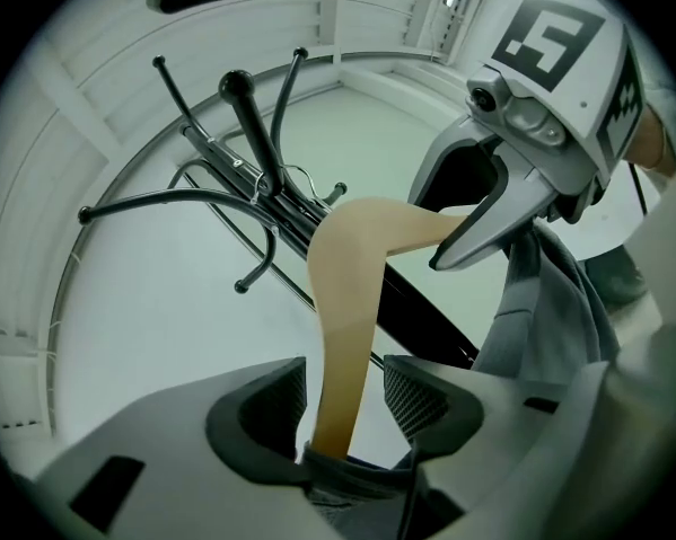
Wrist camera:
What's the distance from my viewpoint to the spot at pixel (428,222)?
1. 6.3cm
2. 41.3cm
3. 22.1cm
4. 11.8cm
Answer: 4
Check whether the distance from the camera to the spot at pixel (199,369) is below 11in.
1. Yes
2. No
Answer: 2
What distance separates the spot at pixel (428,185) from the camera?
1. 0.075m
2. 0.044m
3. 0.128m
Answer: 3
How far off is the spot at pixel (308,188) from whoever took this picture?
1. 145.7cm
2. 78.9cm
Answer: 2
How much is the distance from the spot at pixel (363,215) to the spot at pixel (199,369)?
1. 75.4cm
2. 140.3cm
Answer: 1
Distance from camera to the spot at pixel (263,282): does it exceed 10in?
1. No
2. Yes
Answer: 2
